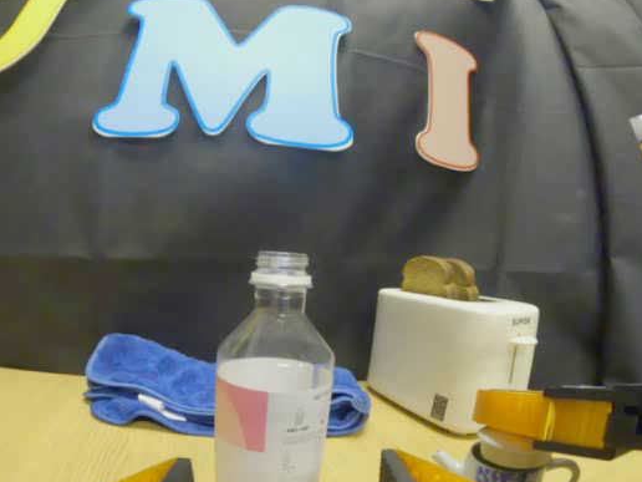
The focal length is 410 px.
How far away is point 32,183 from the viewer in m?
0.457

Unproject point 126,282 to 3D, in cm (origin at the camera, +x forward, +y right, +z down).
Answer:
(48.4, -26.0, 5.7)

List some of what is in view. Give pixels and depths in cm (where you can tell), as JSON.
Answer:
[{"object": "teapot lid", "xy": [509, 445], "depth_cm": 19.2}, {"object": "water bottle", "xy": [273, 420]}]

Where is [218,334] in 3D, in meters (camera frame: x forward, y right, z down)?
(0.512, -0.139, 0.143)

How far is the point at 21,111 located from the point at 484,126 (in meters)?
0.794

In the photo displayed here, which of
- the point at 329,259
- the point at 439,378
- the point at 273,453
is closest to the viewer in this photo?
the point at 273,453

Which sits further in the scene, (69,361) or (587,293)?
(587,293)

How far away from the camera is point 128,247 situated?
1.604 ft

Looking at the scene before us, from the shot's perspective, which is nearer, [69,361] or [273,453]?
[273,453]

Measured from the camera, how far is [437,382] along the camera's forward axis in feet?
1.410

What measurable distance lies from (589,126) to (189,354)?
94.7 centimetres

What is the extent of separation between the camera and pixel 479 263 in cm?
64.9

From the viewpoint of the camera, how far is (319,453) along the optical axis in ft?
0.599

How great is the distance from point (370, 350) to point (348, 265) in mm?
152

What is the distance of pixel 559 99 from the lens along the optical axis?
73.6cm

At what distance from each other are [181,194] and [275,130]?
0.567 feet

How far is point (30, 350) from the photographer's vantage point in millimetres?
436

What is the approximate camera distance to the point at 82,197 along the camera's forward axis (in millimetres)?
476
